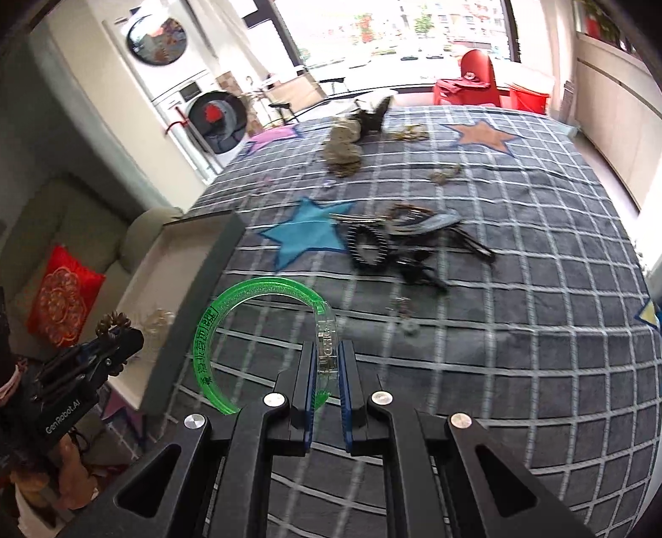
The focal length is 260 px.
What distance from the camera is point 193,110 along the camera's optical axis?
1.324 m

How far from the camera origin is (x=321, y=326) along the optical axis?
0.427 ft

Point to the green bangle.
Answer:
(256, 292)

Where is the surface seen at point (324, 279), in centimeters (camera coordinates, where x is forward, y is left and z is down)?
(26.1, 0.6, 1.1)

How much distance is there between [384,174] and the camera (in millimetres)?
340

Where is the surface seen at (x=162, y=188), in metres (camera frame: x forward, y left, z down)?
(1.005, 0.792, -0.397)

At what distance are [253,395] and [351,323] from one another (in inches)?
4.36

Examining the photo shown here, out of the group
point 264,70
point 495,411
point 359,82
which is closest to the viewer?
point 495,411

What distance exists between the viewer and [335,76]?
1.423m

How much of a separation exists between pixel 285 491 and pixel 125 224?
127.7 centimetres

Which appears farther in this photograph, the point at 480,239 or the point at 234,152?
the point at 234,152

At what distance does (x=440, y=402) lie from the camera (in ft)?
0.525

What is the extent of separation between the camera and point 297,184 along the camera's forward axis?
0.393 m

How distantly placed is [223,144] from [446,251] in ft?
6.335

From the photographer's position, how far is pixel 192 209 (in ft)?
1.597

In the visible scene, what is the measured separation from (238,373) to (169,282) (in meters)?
0.221

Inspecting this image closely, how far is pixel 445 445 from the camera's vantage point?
0.056 metres

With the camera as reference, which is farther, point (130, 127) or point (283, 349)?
point (130, 127)

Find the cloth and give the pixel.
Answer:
(522, 292)
